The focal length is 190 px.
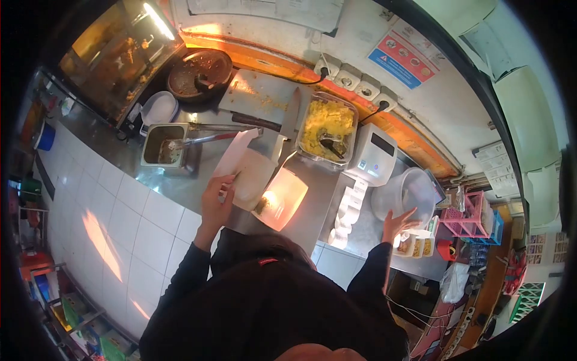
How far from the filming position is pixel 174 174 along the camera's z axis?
59.2 cm

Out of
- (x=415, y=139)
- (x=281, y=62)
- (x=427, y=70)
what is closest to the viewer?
(x=427, y=70)

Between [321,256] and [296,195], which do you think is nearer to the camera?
[296,195]

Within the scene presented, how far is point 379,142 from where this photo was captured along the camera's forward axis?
0.672 m

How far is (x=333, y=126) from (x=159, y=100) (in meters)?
0.759

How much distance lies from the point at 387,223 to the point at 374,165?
0.771 feet

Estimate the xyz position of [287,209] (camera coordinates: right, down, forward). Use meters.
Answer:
(-0.016, 0.065, 0.618)

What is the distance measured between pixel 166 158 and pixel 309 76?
2.159ft

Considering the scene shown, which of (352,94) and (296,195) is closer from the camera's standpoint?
(296,195)

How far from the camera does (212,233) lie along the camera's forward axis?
1.262 feet

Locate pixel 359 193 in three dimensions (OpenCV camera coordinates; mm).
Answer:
(278, 16, 728)

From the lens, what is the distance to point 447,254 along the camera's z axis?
859 mm

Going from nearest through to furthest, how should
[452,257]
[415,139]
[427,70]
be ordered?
1. [427,70]
2. [415,139]
3. [452,257]

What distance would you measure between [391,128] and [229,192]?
773mm

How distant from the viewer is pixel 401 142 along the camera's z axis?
80.2 centimetres

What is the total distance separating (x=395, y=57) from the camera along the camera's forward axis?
40.8 centimetres

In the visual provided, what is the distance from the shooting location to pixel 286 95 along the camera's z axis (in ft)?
2.340

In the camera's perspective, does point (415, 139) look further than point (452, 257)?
No

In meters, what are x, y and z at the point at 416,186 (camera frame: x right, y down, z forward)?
(0.674, -0.020, 0.841)

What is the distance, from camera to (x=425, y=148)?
2.453ft

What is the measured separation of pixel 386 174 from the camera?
2.313 ft

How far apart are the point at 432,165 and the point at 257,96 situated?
96.3 cm

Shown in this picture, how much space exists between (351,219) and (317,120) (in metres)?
0.421
